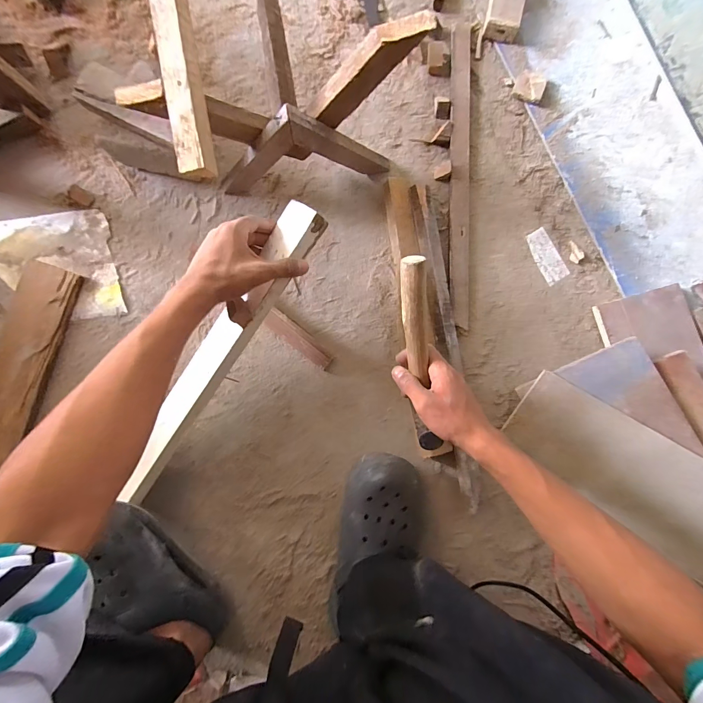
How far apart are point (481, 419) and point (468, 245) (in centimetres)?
30.2

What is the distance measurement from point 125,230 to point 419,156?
48.8 centimetres

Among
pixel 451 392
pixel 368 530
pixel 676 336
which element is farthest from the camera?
pixel 676 336

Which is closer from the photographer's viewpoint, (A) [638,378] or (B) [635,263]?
(A) [638,378]

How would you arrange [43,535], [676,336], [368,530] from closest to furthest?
[43,535] < [368,530] < [676,336]

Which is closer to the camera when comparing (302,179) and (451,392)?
(451,392)

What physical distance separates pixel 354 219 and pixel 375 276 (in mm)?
99

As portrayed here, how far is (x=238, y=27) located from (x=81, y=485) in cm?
70.3

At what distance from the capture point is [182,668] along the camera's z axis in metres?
0.40

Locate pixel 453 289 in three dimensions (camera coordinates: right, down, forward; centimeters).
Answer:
(16.1, -9.8, 54.1)

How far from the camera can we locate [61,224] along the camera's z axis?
21.85 inches

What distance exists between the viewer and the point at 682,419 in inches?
17.97

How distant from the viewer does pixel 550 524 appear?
0.33 m

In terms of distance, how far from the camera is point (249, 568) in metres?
0.53

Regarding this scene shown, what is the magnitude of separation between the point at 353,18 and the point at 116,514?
82.3 cm

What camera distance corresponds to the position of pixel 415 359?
394 millimetres

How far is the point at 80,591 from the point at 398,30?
1.785ft

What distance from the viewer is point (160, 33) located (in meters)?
0.39

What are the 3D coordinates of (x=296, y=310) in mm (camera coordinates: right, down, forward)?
(-87, -65, 551)

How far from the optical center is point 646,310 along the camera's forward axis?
20.70 inches

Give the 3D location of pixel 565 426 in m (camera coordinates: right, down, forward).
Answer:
(0.312, 0.110, 0.494)

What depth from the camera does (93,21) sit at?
1.882ft
